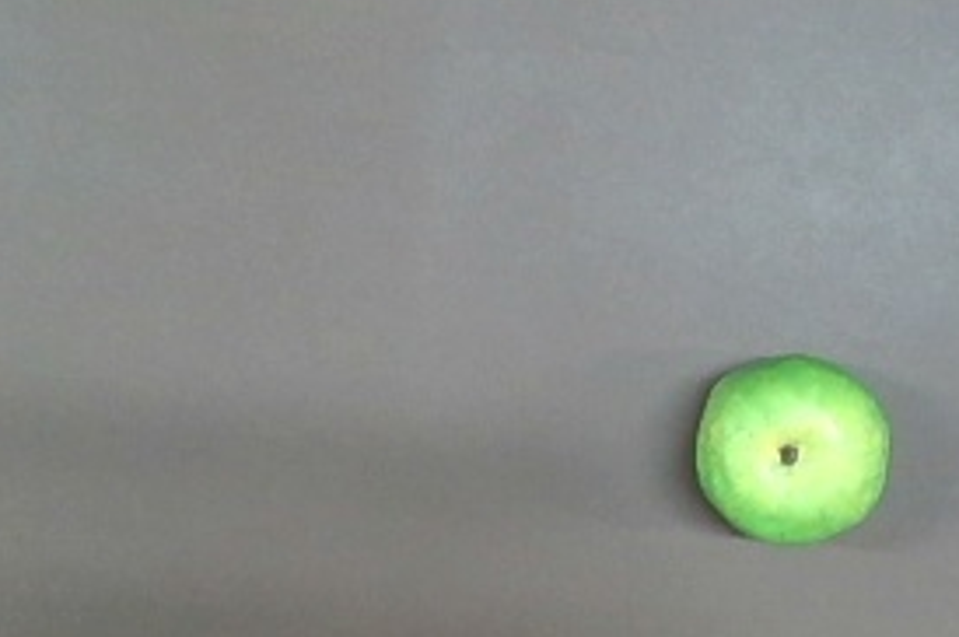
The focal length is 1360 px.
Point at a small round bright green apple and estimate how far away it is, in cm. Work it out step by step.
Location: (796, 442)
Endpoints: (698, 449), (887, 449)
Size in pixels = 887 - 698 = 189 px
True size ≈ 7.4 cm
Distance from the camera = focal length * true size / size in pixels = 1360 * 7.4 / 189 = 53.2 cm
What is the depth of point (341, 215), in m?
0.57
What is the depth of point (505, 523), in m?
0.59
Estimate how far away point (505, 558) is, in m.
0.59
